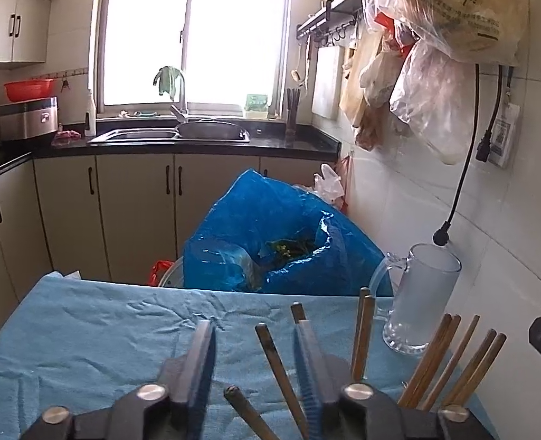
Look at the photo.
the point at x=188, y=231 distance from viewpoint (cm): 147
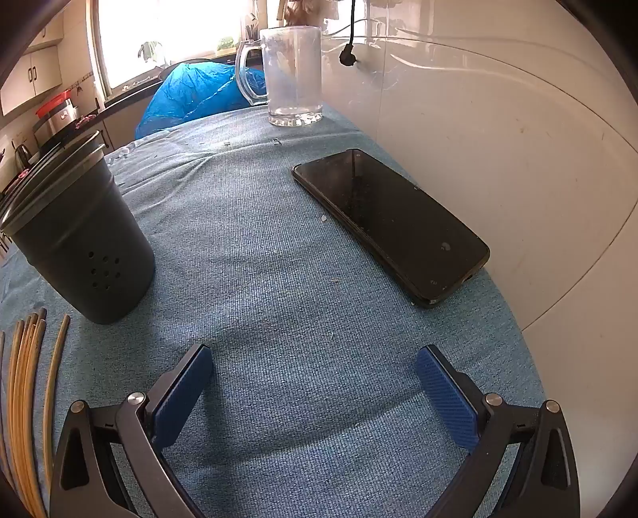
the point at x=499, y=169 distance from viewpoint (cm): 21
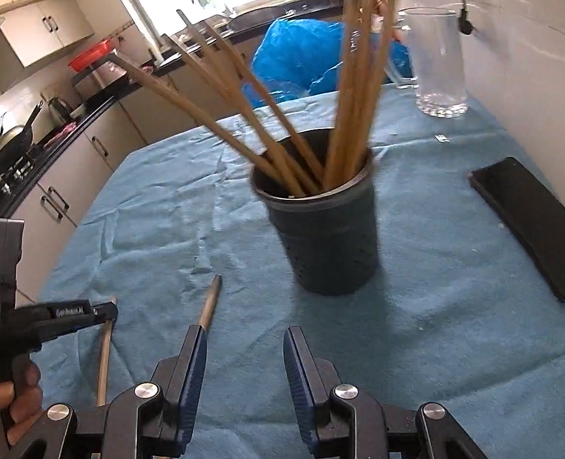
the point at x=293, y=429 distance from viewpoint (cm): 16
